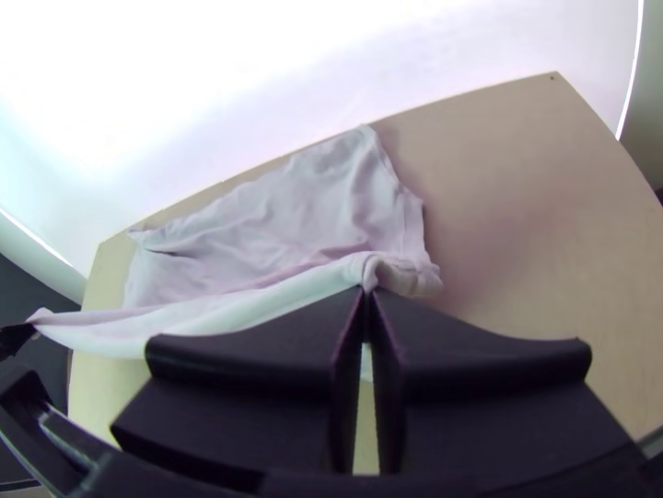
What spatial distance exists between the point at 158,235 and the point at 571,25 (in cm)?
87.7

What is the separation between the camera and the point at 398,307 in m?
0.078

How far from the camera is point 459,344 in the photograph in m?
0.051

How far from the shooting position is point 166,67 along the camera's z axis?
1.312 feet

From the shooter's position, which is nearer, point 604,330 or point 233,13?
point 604,330

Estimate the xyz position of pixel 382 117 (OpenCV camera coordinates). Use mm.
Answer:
(84, -221, 497)

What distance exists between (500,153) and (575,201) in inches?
4.56

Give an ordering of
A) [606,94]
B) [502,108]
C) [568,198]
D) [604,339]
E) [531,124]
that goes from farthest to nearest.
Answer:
[606,94], [502,108], [531,124], [568,198], [604,339]

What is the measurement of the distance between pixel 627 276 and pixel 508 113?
274 mm

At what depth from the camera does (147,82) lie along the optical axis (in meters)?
0.417

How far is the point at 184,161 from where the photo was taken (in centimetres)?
57.3

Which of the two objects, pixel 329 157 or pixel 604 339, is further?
pixel 329 157

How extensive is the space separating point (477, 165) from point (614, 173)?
0.182 m

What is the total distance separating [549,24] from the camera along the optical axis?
319 millimetres

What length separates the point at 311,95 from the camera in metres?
0.465

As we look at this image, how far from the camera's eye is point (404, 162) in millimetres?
405

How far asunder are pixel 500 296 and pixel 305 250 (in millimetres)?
238

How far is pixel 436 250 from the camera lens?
329mm

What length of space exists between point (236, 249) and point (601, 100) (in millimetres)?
769

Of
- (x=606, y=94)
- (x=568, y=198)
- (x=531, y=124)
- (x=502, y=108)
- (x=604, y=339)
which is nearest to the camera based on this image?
(x=604, y=339)

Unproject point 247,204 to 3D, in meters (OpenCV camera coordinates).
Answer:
(-0.138, -0.070, 0.502)

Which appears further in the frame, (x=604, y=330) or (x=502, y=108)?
(x=502, y=108)

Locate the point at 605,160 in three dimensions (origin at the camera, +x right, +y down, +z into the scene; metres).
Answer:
(0.329, -0.098, 0.264)
